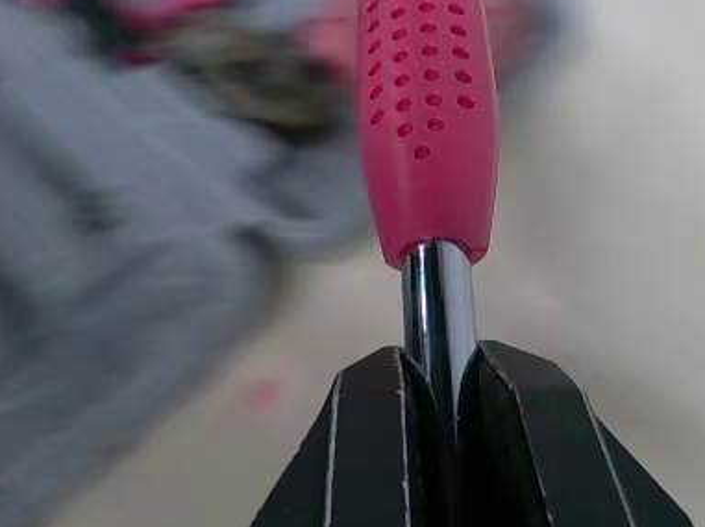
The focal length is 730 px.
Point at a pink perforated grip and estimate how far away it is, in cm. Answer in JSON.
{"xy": [428, 85], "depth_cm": 11.2}
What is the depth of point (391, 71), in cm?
11.4
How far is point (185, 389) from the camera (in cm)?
16.8
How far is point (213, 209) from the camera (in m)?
0.182
